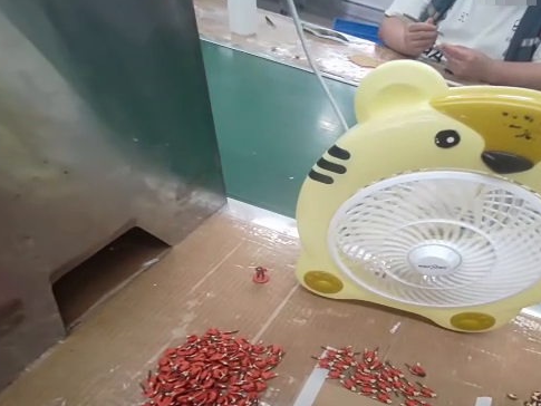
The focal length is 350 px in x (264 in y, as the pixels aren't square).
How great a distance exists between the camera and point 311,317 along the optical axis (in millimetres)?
355

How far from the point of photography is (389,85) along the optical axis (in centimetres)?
22.3

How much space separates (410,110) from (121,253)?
36.7 cm

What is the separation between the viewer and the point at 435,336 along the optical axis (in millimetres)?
329

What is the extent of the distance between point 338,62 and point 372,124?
2.848 ft

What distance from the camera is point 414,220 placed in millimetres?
250

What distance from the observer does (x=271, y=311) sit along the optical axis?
36.4 centimetres

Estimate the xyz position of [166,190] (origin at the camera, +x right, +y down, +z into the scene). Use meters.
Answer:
(-0.098, -0.011, 0.392)

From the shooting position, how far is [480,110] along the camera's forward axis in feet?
0.640

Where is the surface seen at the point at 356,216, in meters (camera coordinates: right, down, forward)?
(0.065, 0.012, 0.270)

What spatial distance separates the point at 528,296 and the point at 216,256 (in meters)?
0.343

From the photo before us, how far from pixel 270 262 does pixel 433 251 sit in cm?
22.2

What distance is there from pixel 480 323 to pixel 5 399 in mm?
440

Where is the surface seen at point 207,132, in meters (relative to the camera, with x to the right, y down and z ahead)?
(-0.059, -0.088, 0.420)

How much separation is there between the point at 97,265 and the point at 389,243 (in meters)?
0.328

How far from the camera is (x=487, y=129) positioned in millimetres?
198

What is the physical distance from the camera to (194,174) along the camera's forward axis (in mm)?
427

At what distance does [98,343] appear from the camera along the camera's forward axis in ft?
1.124
